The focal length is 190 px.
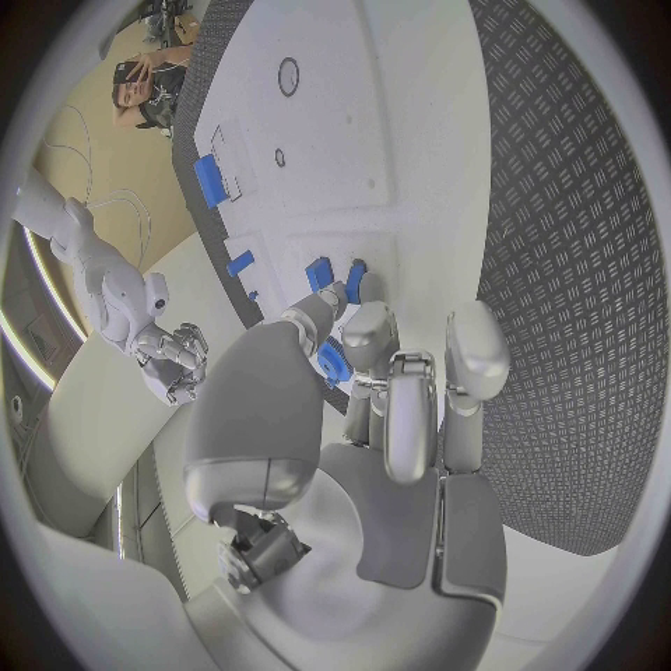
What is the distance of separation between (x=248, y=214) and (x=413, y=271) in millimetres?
213

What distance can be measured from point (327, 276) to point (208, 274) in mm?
1674

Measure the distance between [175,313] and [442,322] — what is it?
5.777ft

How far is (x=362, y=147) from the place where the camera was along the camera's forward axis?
0.273ft

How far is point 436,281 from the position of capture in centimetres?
10.5

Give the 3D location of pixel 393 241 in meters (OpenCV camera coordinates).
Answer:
(0.033, -0.047, 0.108)

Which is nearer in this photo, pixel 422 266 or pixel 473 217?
pixel 473 217

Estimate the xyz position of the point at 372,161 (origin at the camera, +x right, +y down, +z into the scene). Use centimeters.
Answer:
(1.8, -7.6, 8.5)

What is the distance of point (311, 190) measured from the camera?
0.122m

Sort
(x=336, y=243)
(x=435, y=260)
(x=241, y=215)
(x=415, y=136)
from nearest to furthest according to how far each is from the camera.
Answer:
(x=415, y=136) → (x=435, y=260) → (x=336, y=243) → (x=241, y=215)

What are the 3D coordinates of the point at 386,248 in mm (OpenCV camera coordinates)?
(30, -45, 113)

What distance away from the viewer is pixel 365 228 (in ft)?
0.377

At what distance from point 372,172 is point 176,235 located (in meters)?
1.838

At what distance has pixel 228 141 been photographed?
0.131 m

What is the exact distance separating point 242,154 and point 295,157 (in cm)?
8.2

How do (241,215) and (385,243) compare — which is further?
(241,215)

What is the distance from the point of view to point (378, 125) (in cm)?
7.2

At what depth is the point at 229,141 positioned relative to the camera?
0.131 metres

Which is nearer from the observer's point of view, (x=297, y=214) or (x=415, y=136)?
(x=415, y=136)

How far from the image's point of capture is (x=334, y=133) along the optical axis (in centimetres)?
8.7

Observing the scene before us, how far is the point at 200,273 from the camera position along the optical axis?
1312mm

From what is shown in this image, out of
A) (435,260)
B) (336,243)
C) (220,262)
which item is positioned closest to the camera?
(435,260)

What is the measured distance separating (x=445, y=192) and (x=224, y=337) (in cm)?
157.3
